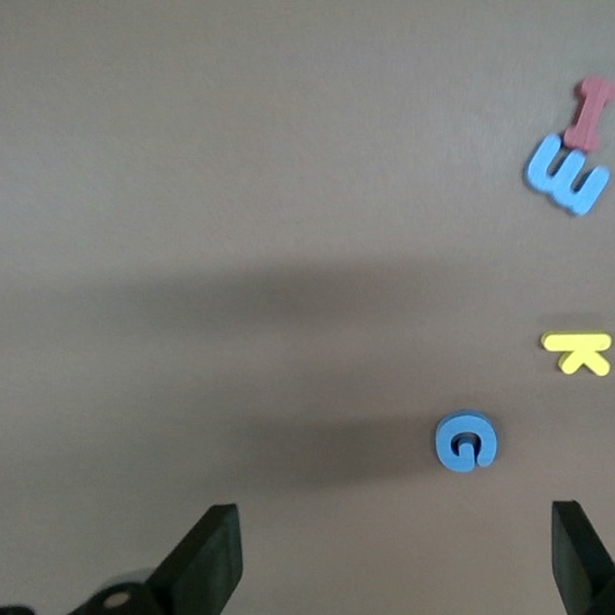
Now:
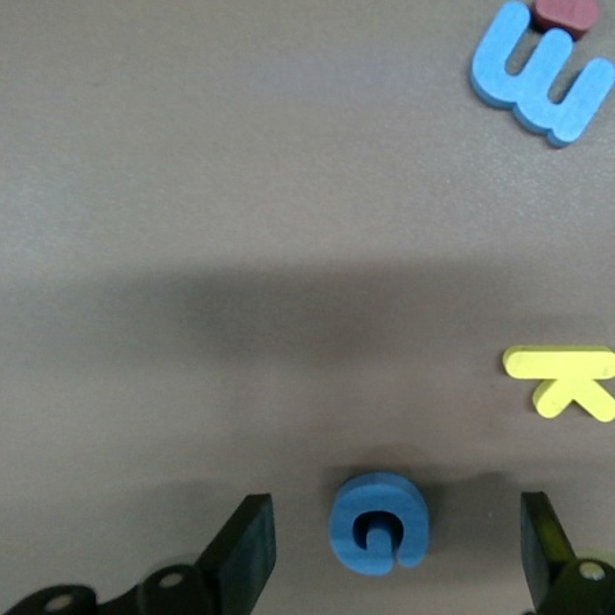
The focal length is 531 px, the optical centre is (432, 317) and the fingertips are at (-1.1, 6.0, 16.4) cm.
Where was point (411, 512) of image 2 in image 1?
[486, 432]
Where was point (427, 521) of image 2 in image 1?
[495, 437]
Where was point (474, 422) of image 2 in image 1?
[523, 378]
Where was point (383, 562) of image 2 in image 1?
[469, 464]
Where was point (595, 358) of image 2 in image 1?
[596, 338]
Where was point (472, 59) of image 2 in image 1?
[526, 166]
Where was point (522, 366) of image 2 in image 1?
[553, 344]
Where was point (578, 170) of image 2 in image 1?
[585, 228]
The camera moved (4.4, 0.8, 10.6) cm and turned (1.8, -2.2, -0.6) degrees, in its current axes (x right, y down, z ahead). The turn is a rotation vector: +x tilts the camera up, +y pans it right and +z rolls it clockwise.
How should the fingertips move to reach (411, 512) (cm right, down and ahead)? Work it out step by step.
Same point in image 1: (486, 432)
Lens distortion: small
Without the rotation = (486, 432) rotated by (-1.8, 2.2, 0.6) degrees = (506, 451)
Disparity in x = 506 - 411 = 95 px
Pixels from centre = 506 - 432 = 74 px
Depth = (focal length * move right - pixels from centre * move ahead) / disparity = (531 * 4.4 - 74 * 10.6) / 95 = (2336.4 - 784.4) / 95 = 1552 / 95 = 16.3 cm
Right of the camera = (x - centre x) * depth / focal length = (411 - 432) * 16.3 / 531 = -0.6 cm
Down from the camera = (y - centre y) * depth / focal length = (512 - 317) * 16.3 / 531 = 6.0 cm
From the fingertips = (right, down, depth) - fingertips = (-0.6, 6.0, 16.3) - (-1.1, 6.0, 16.4) = (0.5, 0.0, -0.1) cm
Between the fingers? yes
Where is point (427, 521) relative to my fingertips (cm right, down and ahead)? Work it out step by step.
Same point in image 1: (495, 437)
Lens distortion: small
Without the rotation = (495, 437) rotated by (-1.8, 2.2, 0.6) degrees = (515, 456)
Disparity in x = 515 - 427 = 88 px
Pixels from centre = 515 - 432 = 83 px
Depth = (focal length * move right - pixels from centre * move ahead) / disparity = (531 * 4.4 - 83 * 10.6) / 88 = (2336.4 - 879.8) / 88 = 1456.6 / 88 = 16.6 cm
Right of the camera = (x - centre x) * depth / focal length = (427 - 432) * 16.6 / 531 = -0.2 cm
Down from the camera = (y - centre y) * depth / focal length = (521 - 317) * 16.6 / 531 = 6.4 cm
From the fingertips = (right, down, depth) - fingertips = (-0.2, 6.4, 16.6) - (-1.1, 6.0, 16.4) = (0.9, 0.4, 0.2) cm
Between the fingers? yes
